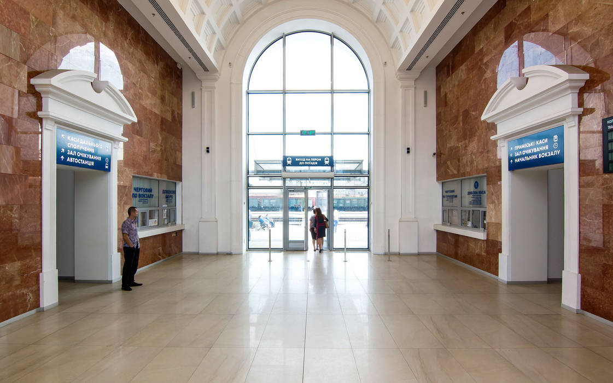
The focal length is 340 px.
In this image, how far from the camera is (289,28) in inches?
481

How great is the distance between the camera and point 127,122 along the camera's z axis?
25.6 feet

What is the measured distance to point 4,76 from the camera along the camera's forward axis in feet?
15.7

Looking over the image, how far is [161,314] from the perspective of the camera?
208 inches

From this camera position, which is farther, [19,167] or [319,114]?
[319,114]

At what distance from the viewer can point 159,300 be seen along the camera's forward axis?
19.8ft

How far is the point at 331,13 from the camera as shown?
11.8 m

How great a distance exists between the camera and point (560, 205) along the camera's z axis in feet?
25.0

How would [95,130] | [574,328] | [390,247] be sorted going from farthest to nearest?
[390,247] > [95,130] > [574,328]

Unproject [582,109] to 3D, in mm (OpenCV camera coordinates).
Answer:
(4273, -1265, 5266)

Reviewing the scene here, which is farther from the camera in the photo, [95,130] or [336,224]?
[336,224]

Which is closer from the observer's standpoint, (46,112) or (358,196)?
(46,112)

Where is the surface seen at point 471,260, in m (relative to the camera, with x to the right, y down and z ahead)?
(4.28, 1.79, 8.83)

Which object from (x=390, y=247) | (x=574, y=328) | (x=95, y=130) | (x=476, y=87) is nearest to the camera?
(x=574, y=328)

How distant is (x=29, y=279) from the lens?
205 inches

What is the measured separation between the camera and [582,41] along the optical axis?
209 inches

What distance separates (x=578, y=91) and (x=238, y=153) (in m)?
9.00

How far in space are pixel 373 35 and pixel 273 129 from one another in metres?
4.75

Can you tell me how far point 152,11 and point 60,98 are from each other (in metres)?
3.23

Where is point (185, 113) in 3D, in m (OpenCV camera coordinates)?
(-4.12, -2.65, 11.55)

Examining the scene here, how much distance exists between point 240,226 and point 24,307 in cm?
664

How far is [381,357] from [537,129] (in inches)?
205

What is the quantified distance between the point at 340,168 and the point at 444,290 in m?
6.54
